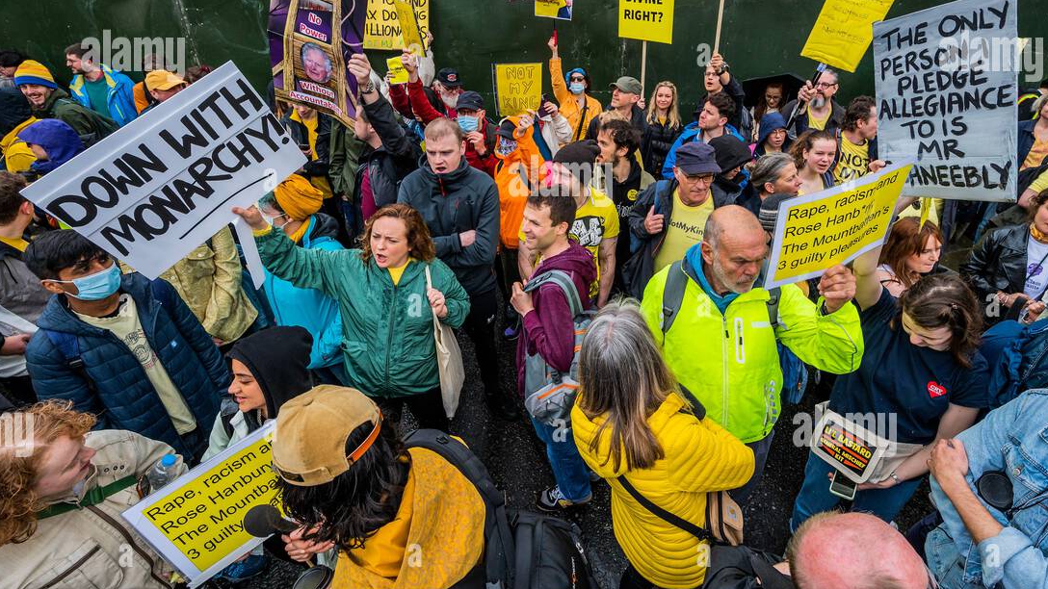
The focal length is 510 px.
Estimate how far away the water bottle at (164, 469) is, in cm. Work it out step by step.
Endpoints: (146, 483), (183, 458)
Actual size ≈ 19.1 cm
Size in pixels = sqrt((183 - 146)^2 + (483 - 458)^2) = 45 px
Depth = focal length * actual size / size in pixels = 510 * 19.1 / 45 = 216.5 cm
